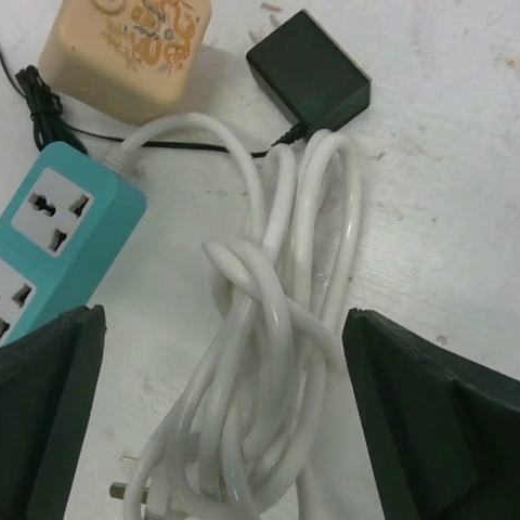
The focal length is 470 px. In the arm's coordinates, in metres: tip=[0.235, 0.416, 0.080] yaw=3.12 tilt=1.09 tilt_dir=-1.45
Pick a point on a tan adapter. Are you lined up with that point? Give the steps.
Tan adapter: at (122, 46)
Going straight down, the gripper lands at: (238, 321)
Offset right in the image ≈ -0.044 m
Offset up in the image ≈ 0.110 m
Image right, in the arm's axes = (cos(yaw), sin(yaw)) = (cos(3.12), sin(3.12)) = (-1.000, 0.022)
Image up, in the arm's axes = (-sin(yaw), cos(yaw)) = (-0.022, -1.000)
Move = offset right × image right + offset up × image up = -0.044 × (-1.000, 0.022) + 0.110 × (-0.022, -1.000) = (0.042, -0.111) m
New position = tip + move = (0.235, 0.416) + (0.042, -0.111) = (0.277, 0.305) m
Length of the move = √(0.042² + (-0.111)²) = 0.119 m
Lined up (within 0.02 m)? 0.119 ≥ 0.02, so no
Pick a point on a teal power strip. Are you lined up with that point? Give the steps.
Teal power strip: at (72, 216)
Going straight down, the gripper lands at: (238, 321)
Offset right in the image ≈ -0.084 m
Offset up in the image ≈ 0.051 m
Image right, in the arm's axes = (cos(yaw), sin(yaw)) = (cos(3.12), sin(3.12)) = (-1.000, 0.022)
Image up, in the arm's axes = (-sin(yaw), cos(yaw)) = (-0.022, -1.000)
Move = offset right × image right + offset up × image up = -0.084 × (-1.000, 0.022) + 0.051 × (-0.022, -1.000) = (0.083, -0.053) m
New position = tip + move = (0.235, 0.416) + (0.083, -0.053) = (0.318, 0.363) m
Length of the move = √(0.083² + (-0.053)²) = 0.098 m
Lined up (within 0.02 m)? 0.098 ≥ 0.02, so no
